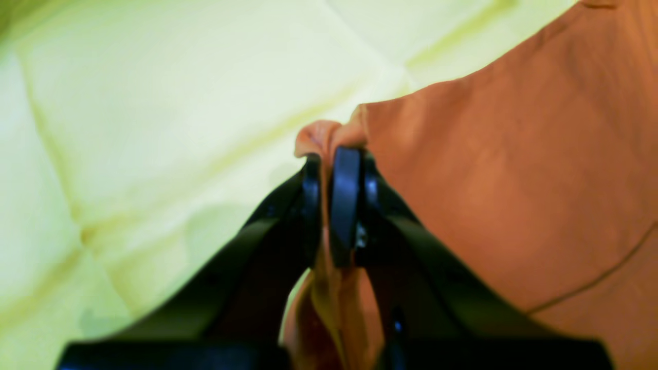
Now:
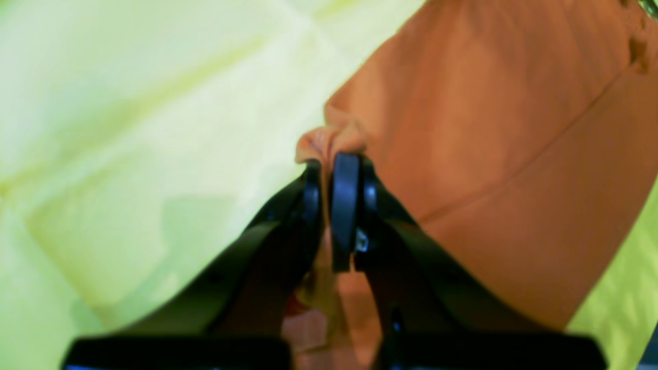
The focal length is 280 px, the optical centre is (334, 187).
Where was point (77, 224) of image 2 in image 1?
[161, 275]
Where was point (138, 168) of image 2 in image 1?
[225, 219]
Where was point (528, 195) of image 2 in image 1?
[654, 289]
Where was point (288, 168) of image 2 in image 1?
hidden
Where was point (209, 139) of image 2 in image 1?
hidden
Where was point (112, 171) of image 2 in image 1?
[200, 220]
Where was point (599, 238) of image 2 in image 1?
out of view
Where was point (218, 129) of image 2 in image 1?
hidden
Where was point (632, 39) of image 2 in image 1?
out of view
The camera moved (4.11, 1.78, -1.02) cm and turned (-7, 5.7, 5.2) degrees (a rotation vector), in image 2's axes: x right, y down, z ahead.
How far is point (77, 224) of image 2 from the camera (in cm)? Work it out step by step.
Match in image 1: (161, 275)
Lens distortion: small
Corrected for the turn = (161, 275) rotated by (7, -5.7, -5.2) degrees = (135, 260)
Disparity in x = 135 - 77 = 58 px
Pixels from centre = 135 - 334 = -199 px
Depth = (focal length * move right - pixels from centre * move ahead) / disparity = (280 * 4.11 - (-199) * (-1.02)) / 58 = (1150.8 - 202.98) / 58 = 947.82 / 58 = 16.3 cm
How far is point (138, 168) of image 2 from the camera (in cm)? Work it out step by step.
Match in image 1: (225, 219)
Lens distortion: small
Corrected for the turn = (225, 219) rotated by (7, -5.7, -5.2) degrees = (195, 197)
Disparity in x = 195 - 138 = 57 px
Pixels from centre = 195 - 334 = -139 px
Depth = (focal length * move right - pixels from centre * move ahead) / disparity = (280 * 4.11 - (-139) * (-1.02)) / 57 = (1150.8 - 141.78) / 57 = 1009.02 / 57 = 17.7 cm
